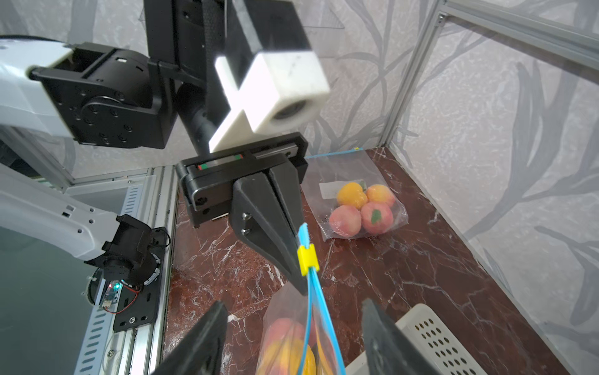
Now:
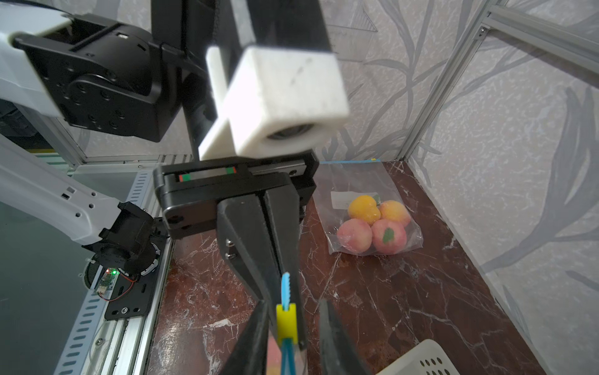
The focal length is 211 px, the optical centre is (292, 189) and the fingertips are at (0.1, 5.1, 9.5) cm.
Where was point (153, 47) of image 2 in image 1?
[152, 65]
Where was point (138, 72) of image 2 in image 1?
[140, 90]
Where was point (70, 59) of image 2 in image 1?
[83, 85]
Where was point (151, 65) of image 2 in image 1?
[151, 81]
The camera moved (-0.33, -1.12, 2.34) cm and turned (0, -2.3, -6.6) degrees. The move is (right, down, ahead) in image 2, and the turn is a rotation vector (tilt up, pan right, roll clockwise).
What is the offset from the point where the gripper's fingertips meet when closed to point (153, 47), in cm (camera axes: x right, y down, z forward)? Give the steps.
Match in image 1: (152, 65)
Lens distortion: small, but non-square pixels can throw off triangulation
Depth ≈ 13.8 cm
Right of the camera ≈ -9.1 cm
Down from the camera ≈ -8.7 cm
From the fingertips = (right, down, depth) - fingertips = (-9.1, -8.7, 13.8) - (0.1, 5.1, 9.5) = (-9.2, -13.8, 4.3) cm
Between the fingers? no
